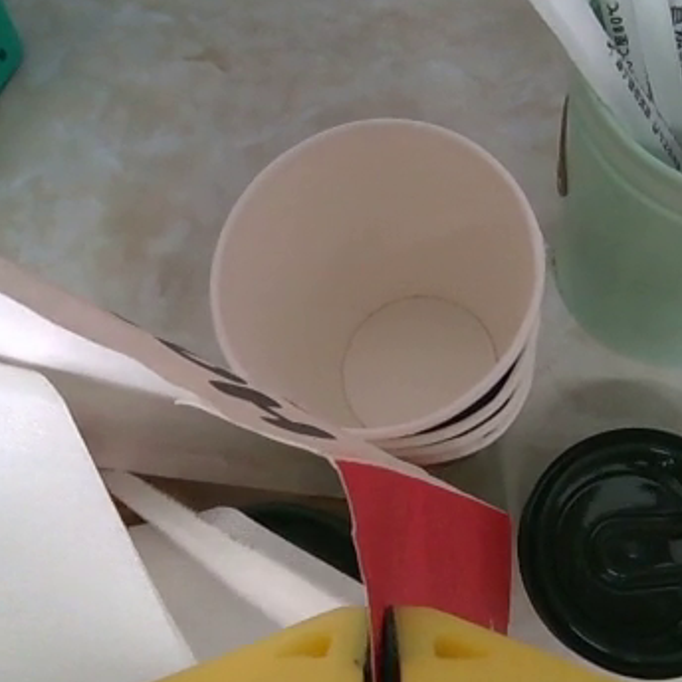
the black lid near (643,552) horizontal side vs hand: right
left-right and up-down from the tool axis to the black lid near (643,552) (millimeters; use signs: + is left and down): (-103, 131)
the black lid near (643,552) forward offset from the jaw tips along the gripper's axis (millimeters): 171
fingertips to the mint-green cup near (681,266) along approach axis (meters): 0.154
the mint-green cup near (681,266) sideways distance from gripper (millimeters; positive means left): -91
